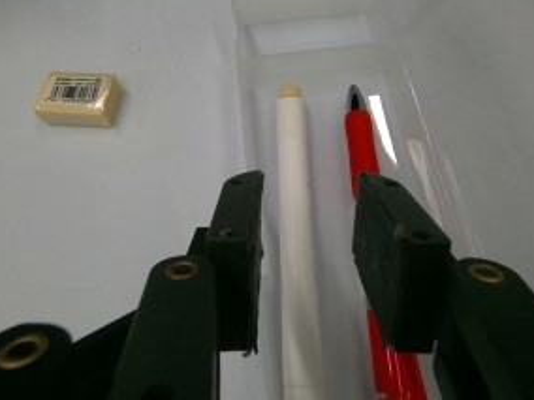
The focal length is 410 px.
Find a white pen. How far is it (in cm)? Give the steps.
Location: (298, 222)
Edges: (281, 243), (313, 241)
Size in pixels = √((313 − 281)² + (243 − 241)²) = 32 px
Actual size ≈ 1.1 cm
Distance from the camera = focal length × actual size / size in pixels = 410 × 1.1 / 32 = 14.1 cm
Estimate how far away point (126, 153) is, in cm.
18.0
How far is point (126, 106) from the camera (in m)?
0.191
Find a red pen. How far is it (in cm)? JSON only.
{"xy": [360, 149], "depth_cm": 16.1}
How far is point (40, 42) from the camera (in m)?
0.212
